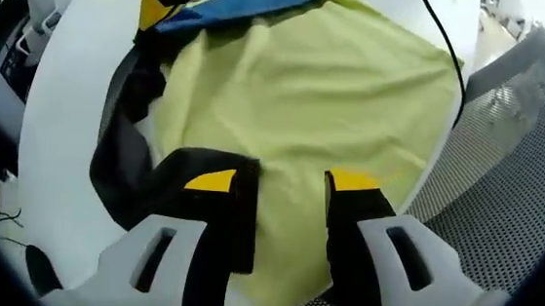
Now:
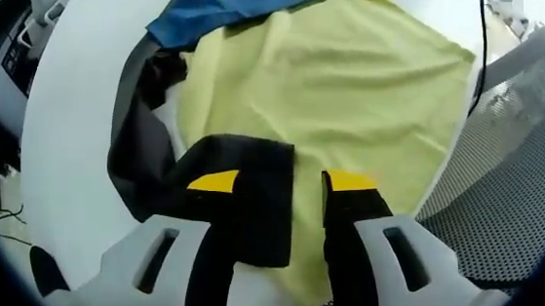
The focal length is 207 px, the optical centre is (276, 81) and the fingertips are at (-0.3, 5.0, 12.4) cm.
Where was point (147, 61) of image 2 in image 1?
[129, 77]
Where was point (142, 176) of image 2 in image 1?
[122, 185]
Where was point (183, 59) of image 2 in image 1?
[162, 74]
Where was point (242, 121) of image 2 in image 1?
[214, 135]
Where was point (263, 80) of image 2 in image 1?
[237, 94]
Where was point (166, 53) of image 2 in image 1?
[144, 69]
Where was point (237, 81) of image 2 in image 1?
[212, 95]
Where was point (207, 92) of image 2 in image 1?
[182, 106]
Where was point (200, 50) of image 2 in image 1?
[178, 65]
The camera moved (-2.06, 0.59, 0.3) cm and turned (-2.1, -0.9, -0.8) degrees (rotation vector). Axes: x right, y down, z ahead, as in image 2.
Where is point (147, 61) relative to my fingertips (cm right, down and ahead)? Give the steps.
Match in image 1: (129, 77)
Lens distortion: too large to triangulate
Depth ≈ 15.4 cm
Right of the camera ≈ -11.1 cm
Down from the camera ≈ -1.7 cm
From the fingertips = (right, down, depth) - fingertips = (-11.1, -1.7, 15.4) - (-0.3, 5.0, 12.4) = (-10.8, -6.7, 3.0) cm
Would the fingertips close on that exact spot? no
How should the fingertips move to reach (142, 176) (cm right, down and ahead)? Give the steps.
Match in image 1: (122, 185)
Lens distortion: too large to triangulate
Depth ≈ 9.7 cm
Right of the camera ≈ -8.1 cm
Down from the camera ≈ 5.7 cm
From the fingertips = (right, down, depth) - fingertips = (-8.1, 5.7, 9.7) - (-0.3, 5.0, 12.4) = (-7.8, 0.7, -2.7) cm
Would the fingertips close on that exact spot? no
